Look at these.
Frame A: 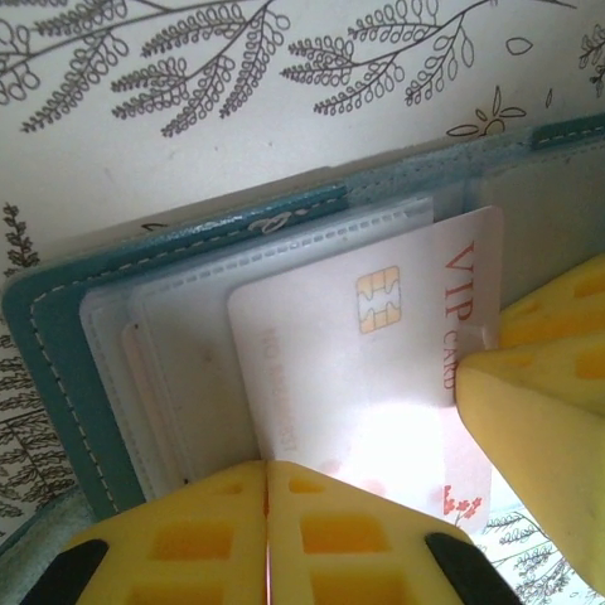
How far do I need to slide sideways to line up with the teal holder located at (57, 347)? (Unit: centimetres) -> 3.2 to the left
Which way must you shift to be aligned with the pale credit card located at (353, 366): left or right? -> right
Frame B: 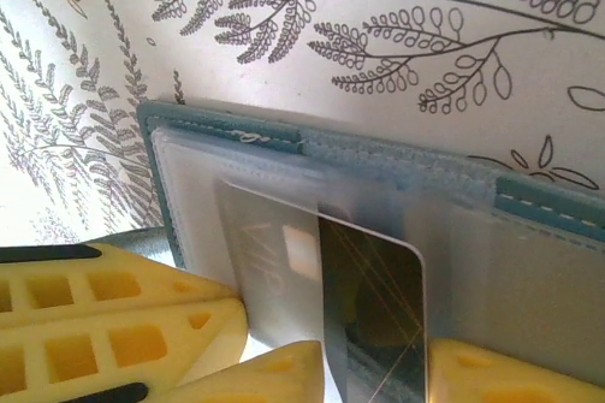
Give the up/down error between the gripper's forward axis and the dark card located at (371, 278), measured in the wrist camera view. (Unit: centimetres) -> 1.9 up
